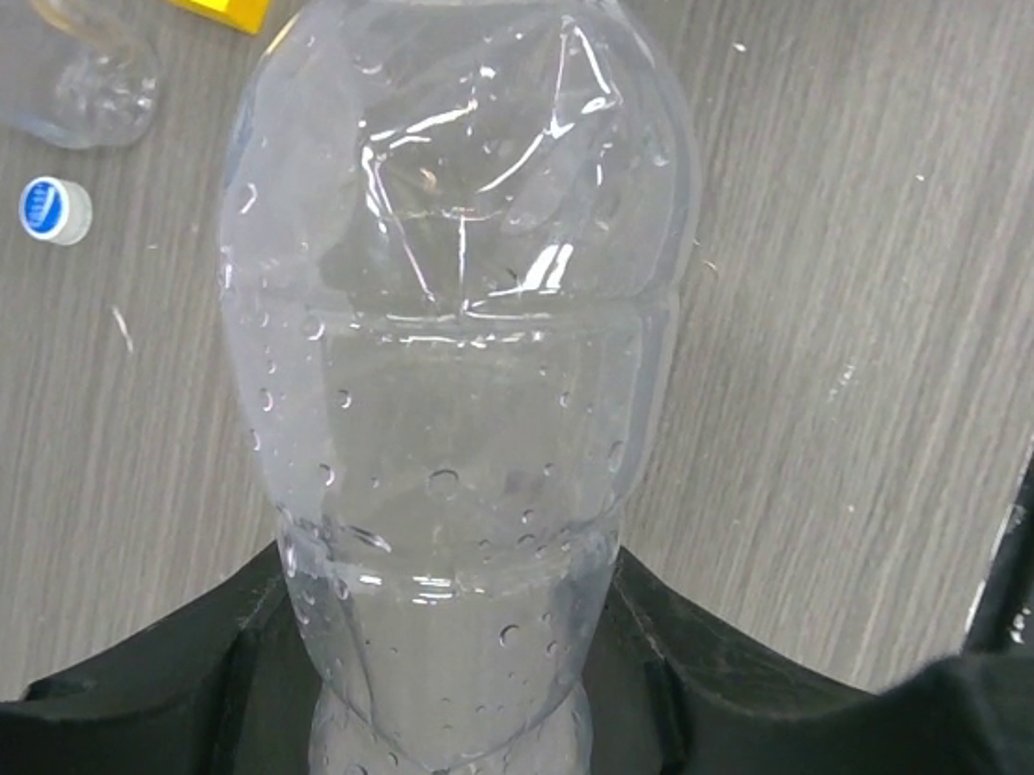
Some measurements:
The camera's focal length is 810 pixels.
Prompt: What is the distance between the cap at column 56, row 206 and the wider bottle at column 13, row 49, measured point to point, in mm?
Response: 93

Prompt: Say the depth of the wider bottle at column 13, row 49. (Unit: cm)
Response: 29.4

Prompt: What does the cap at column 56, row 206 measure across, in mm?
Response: 35

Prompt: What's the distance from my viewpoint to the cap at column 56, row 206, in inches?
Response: 14.8

